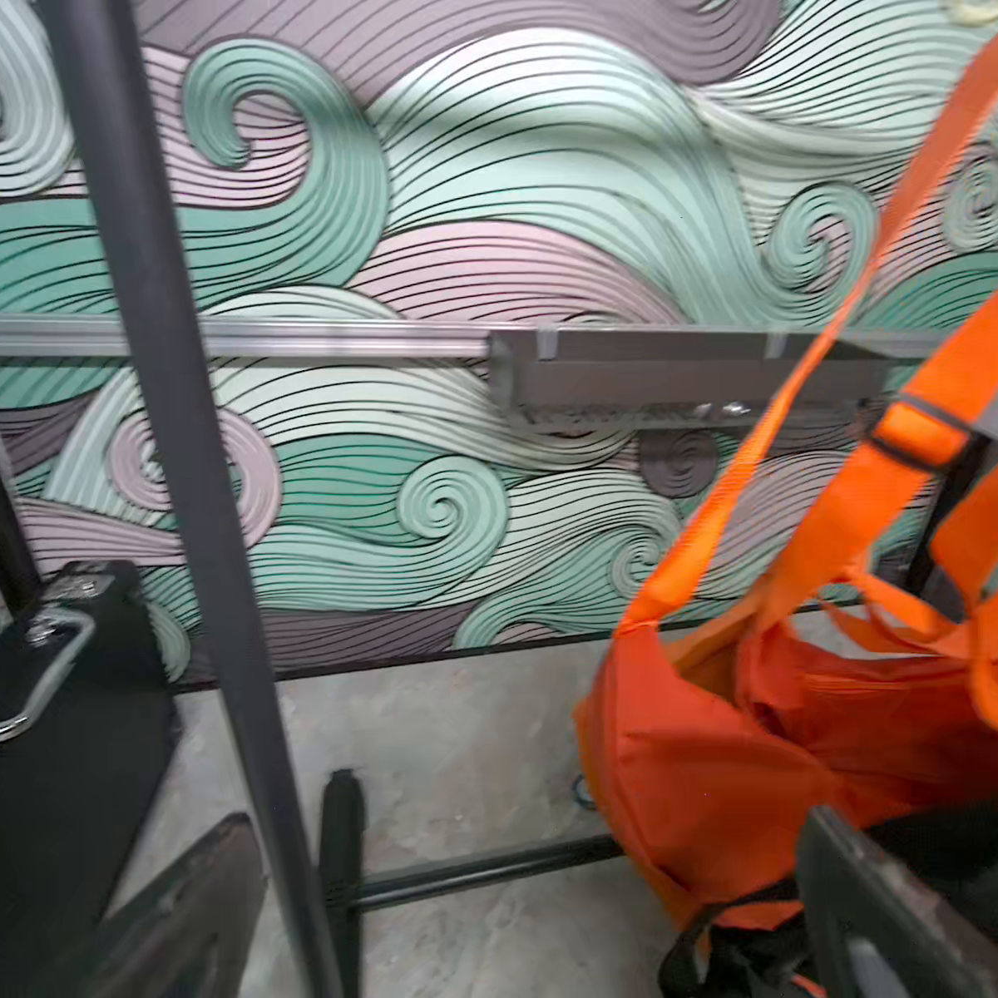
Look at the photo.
- Drag the strap near (995, 67) horizontally toward the nearest side edge of the frame. Which of its sides is at the front, left or right?
= right
- If the gripper needs to reach the strap near (995, 67), does it go left or right from the camera's viewpoint?
= right
